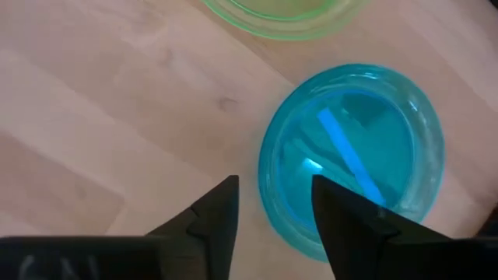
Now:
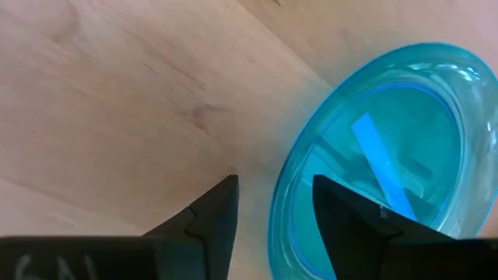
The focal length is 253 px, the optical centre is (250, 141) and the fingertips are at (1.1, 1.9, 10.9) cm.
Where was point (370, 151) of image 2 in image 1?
[334, 135]
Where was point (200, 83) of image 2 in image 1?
[222, 85]
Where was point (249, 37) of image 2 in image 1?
[248, 62]
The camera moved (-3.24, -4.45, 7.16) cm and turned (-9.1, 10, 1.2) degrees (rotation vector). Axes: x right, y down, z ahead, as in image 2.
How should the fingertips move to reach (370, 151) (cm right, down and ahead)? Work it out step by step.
Same point in image 1: (334, 135)
Lens distortion: small
Without the rotation = (334, 135) rotated by (9.1, -10, -1.2) degrees = (288, 94)
Shift in x = 288 - 370 = -82 px
Pixels from centre = 288 - 250 = 38 px
Depth = (focal length · move right - pixels from centre · move ahead) / shift = (253 · (-3.24) - 38 · 7.16) / (-82) = (-819.72 - 272.08) / (-82) = -1091.8 / (-82) = 13.3 cm
Right of the camera = (x - centre x) · depth / focal length = (370 - 250) · 13.3 / 253 = 6.3 cm
Down from the camera = (y - centre y) · depth / focal length = (151 - 141) · 13.3 / 253 = 0.5 cm
From the fingertips = (right, down, depth) - fingertips = (6.3, 0.5, 13.3) - (1.1, 1.9, 10.9) = (5.2, -1.4, 2.4) cm
Between the fingers? no
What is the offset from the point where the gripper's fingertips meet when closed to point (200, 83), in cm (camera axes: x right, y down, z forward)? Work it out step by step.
Same point in image 1: (222, 85)
Lens distortion: small
Without the rotation = (222, 85) rotated by (9.1, -10, -1.2) degrees = (171, 39)
Shift in y = 39 - 83 = -44 px
Pixels from centre = 39 - 141 = -102 px
Depth = (focal length · move down - pixels from centre · move ahead) / shift = (253 · (-4.45) - (-102) · 7.16) / (-44) = (-1125.85 - (-730.32)) / (-44) = -395.53 / (-44) = 9.0 cm
Right of the camera = (x - centre x) · depth / focal length = (200 - 250) · 9.0 / 253 = -1.8 cm
Down from the camera = (y - centre y) · depth / focal length = (83 - 141) · 9.0 / 253 = -2.1 cm
From the fingertips = (right, down, depth) - fingertips = (-1.8, -2.1, 9.0) - (1.1, 1.9, 10.9) = (-2.9, -4.0, -1.9) cm
Between the fingers? no
